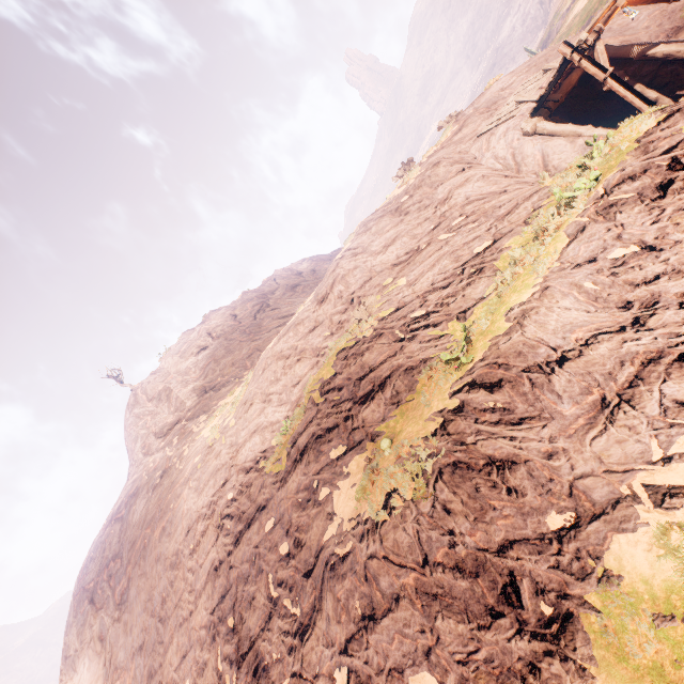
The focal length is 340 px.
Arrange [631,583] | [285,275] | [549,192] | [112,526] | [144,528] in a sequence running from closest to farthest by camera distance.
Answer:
1. [631,583]
2. [549,192]
3. [144,528]
4. [112,526]
5. [285,275]

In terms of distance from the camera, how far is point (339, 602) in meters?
5.64

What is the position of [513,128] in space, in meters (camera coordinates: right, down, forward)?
(6.23, -7.75, 12.43)

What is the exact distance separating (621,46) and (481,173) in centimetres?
713

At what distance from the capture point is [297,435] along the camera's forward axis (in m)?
10.1

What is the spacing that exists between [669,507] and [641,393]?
142cm

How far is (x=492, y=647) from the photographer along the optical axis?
405cm

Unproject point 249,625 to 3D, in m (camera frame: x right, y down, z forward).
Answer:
(-2.21, 6.78, 8.17)

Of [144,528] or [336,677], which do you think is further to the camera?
[144,528]

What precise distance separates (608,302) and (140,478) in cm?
2912

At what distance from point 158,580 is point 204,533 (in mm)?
5034

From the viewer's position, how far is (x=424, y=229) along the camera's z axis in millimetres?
12805

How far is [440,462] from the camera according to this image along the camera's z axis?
5.34 metres

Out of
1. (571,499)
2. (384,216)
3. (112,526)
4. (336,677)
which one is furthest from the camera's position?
(112,526)

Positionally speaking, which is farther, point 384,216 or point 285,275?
point 285,275

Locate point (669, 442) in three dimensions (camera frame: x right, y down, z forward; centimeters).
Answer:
(370, 114, 386)

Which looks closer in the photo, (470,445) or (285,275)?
(470,445)

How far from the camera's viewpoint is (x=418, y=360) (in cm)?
817

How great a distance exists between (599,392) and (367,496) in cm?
398

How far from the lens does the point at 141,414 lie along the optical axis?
105 feet

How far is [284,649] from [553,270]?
877 centimetres

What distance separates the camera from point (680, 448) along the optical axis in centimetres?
376

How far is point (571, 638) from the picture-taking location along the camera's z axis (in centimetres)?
361
